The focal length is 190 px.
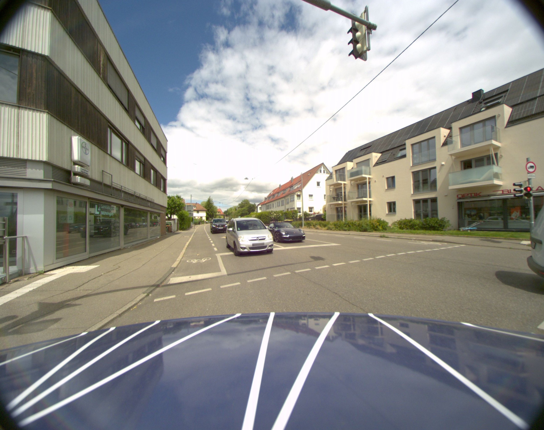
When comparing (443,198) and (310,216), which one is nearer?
(443,198)

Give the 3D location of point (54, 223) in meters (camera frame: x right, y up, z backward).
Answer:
(-6.68, -0.19, -5.84)

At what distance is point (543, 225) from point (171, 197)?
34233mm

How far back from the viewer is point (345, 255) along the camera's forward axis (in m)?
7.82

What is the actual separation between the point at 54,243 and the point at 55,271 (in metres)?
0.85

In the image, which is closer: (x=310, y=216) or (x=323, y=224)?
(x=323, y=224)

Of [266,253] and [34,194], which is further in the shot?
[266,253]

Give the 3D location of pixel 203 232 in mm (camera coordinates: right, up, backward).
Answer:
(-9482, -2128, -26202)

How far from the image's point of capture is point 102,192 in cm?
838

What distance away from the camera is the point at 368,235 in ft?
52.2

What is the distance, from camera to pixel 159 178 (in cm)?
1816

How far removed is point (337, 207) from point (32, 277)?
2823cm

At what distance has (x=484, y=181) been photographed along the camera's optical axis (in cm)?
1333

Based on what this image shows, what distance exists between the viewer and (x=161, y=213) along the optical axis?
1757 centimetres

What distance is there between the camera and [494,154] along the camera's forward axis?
14063 millimetres

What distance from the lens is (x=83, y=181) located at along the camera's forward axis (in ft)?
23.4

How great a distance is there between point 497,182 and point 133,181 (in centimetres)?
2425

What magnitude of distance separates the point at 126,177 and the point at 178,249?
4849 mm

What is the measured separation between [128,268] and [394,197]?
2304 centimetres

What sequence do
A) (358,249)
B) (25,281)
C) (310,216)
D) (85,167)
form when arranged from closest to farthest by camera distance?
(25,281) → (85,167) → (358,249) → (310,216)

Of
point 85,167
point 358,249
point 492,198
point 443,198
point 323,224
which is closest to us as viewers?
point 85,167

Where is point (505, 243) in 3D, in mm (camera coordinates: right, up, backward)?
(4561, -512, -3756)

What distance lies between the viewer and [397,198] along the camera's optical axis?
2016cm
